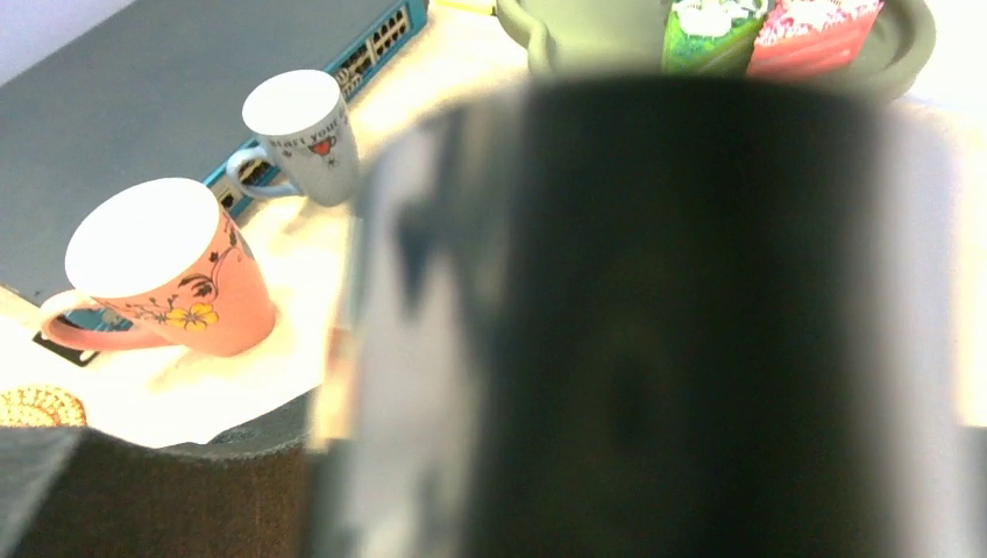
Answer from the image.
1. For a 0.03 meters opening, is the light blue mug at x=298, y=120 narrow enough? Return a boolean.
false
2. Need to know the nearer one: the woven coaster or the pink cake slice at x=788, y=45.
pink cake slice
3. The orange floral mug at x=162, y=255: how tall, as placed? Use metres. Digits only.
0.102
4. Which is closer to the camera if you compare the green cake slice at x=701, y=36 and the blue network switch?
green cake slice
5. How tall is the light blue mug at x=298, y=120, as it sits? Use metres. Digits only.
0.087
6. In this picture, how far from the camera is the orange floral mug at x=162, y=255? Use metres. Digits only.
0.267
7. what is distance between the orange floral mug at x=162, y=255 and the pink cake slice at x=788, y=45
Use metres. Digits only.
0.337
